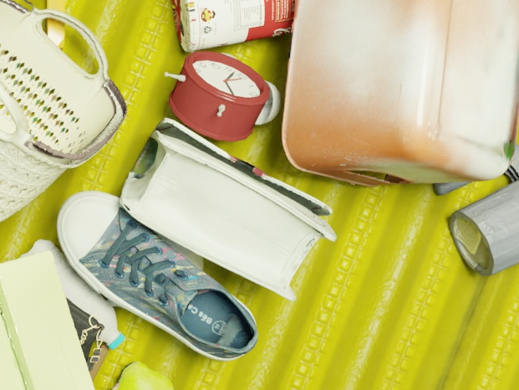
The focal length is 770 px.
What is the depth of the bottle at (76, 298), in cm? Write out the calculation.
Endpoints: (34, 242), (122, 341)
Physical size ≈ 13.8 cm
Size in the image = √((122 - 34)² + (341 - 242)²) = 132 px
Depth = focal length · physical size / size in the image = 770 · 13.8 / 132 = 80.5 cm
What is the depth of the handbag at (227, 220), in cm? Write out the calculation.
Endpoints: (149, 137), (335, 240)
Physical size ≈ 21.1 cm
Size in the image = √((335 - 149)² + (240 - 137)²) = 213 px
Depth = focal length · physical size / size in the image = 770 · 21.1 / 213 = 76.3 cm
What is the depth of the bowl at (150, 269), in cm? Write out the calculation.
Endpoints: (112, 243), (189, 290)
Physical size ≈ 9.3 cm
Size in the image = √((189 - 112)² + (290 - 243)²) = 90 px
Depth = focal length · physical size / size in the image = 770 · 9.3 / 90 = 79.6 cm
